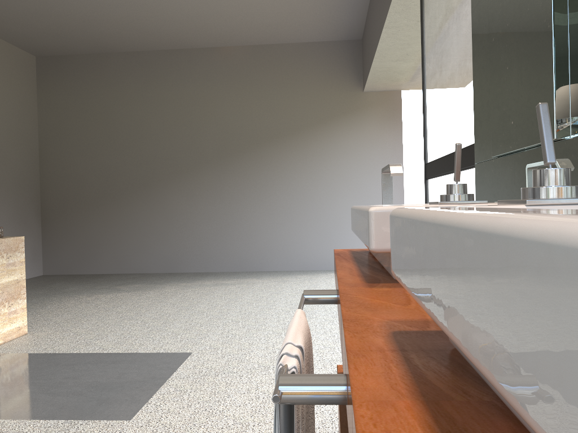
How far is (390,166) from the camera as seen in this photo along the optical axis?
1.61 metres

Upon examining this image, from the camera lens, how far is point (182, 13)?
5.49 metres

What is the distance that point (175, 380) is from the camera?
2515 millimetres

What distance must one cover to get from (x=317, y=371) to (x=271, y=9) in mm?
4169

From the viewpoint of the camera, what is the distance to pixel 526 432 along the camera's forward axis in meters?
0.33

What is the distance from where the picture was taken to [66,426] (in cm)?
201

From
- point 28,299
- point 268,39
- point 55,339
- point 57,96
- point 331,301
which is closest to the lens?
point 331,301

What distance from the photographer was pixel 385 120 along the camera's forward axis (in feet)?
21.3

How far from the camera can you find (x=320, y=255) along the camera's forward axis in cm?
658

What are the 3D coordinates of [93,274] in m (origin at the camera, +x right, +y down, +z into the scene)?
(-2.63, 0.86, 6.76)

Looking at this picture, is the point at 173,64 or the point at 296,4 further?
the point at 173,64

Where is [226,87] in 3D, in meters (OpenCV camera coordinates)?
(-0.84, -1.65, 6.65)

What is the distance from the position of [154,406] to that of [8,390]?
0.81m

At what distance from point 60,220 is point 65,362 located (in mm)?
4458

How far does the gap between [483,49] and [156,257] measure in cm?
587

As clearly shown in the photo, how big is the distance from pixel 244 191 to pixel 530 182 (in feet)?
18.4

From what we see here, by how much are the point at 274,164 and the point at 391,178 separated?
4.83 metres

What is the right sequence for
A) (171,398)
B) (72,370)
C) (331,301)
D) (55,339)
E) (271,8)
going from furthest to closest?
(271,8) → (55,339) → (72,370) → (171,398) → (331,301)

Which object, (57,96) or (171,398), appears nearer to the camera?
(171,398)

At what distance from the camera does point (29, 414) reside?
7.02ft

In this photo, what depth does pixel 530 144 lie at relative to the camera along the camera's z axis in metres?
1.14

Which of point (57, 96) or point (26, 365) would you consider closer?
point (26, 365)

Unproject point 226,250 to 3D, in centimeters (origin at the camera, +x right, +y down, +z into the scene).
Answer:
(-83, 51, 668)
